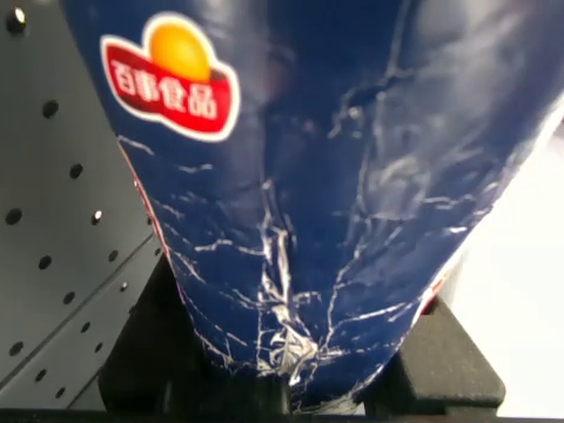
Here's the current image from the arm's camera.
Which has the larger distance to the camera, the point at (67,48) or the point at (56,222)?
the point at (56,222)

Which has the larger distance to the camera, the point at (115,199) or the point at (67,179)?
the point at (115,199)

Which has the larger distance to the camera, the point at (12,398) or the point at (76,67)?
the point at (12,398)

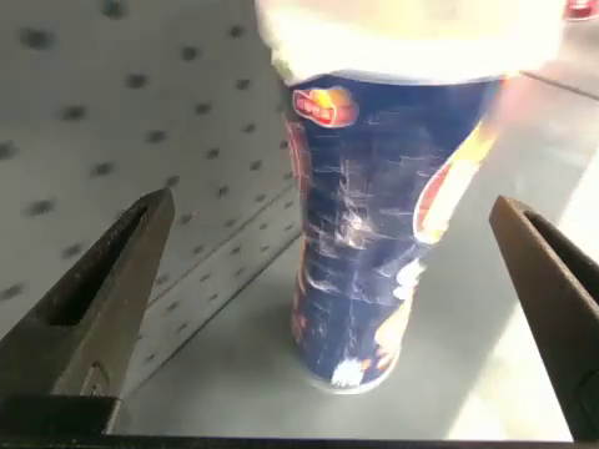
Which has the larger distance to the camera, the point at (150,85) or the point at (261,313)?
the point at (261,313)

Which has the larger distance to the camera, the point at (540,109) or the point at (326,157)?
the point at (540,109)

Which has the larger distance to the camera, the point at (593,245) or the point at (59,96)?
the point at (593,245)

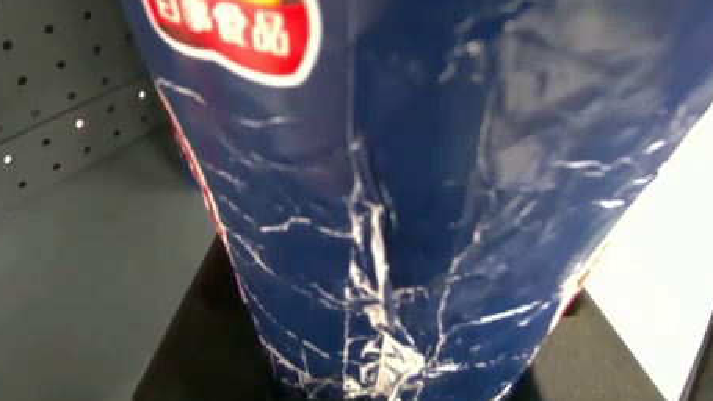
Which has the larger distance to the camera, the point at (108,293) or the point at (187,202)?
the point at (187,202)

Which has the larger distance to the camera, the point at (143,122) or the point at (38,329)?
the point at (143,122)

